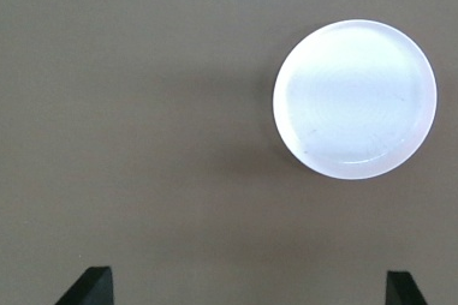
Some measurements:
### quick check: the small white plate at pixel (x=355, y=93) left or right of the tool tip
Right.

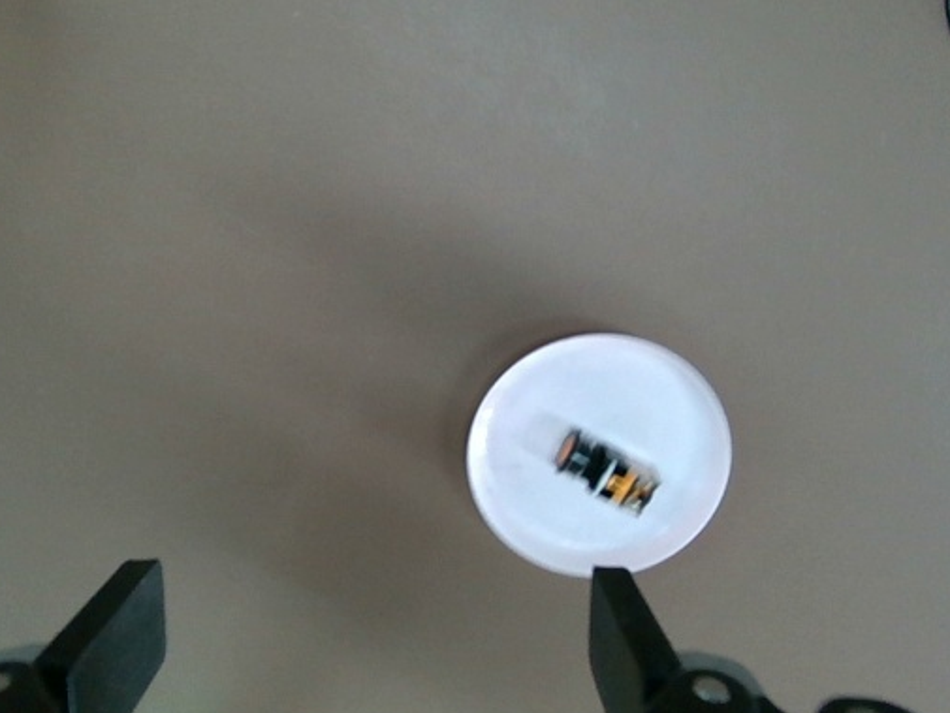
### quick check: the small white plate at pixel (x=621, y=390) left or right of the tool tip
Right.

